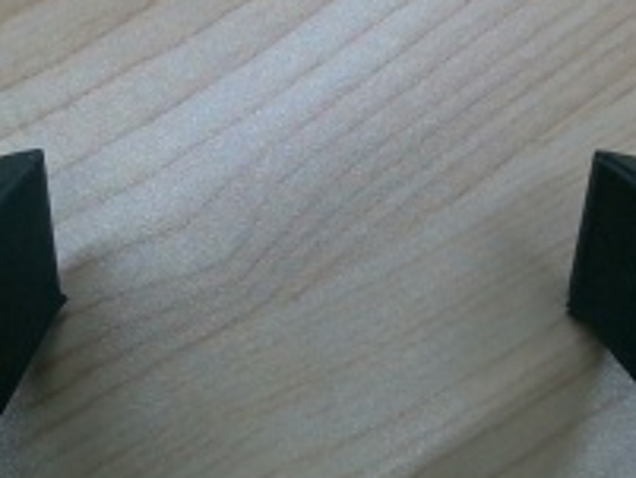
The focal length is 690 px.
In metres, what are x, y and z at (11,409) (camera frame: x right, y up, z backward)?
(-0.043, -0.024, -0.094)

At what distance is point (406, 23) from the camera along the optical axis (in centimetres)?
12.3

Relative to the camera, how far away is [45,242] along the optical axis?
0.08 metres

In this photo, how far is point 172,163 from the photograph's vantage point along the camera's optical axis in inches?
4.31

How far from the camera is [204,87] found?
0.379 feet

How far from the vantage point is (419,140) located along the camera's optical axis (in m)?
0.12

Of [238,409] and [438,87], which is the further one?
[438,87]

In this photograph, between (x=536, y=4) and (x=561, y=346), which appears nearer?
(x=561, y=346)

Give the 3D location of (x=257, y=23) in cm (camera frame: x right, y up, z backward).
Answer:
(-1.1, 3.9, -12.1)

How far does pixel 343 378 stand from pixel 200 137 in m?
0.04

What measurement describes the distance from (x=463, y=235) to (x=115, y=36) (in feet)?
0.23

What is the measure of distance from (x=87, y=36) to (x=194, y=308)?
5.4cm

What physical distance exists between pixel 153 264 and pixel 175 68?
3.6 centimetres

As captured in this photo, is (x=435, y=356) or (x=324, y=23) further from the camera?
(x=324, y=23)

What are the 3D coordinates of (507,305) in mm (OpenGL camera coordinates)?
(28, -10, -105)

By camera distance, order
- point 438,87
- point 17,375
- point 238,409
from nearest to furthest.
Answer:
point 17,375
point 238,409
point 438,87

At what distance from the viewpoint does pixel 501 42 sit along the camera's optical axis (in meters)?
0.12

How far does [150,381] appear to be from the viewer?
3.81 inches

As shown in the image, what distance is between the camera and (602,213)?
89mm

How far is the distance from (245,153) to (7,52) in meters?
0.05

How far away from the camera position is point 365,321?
10.3 cm

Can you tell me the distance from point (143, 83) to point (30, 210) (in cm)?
4.2

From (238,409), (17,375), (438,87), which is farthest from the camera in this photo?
(438,87)
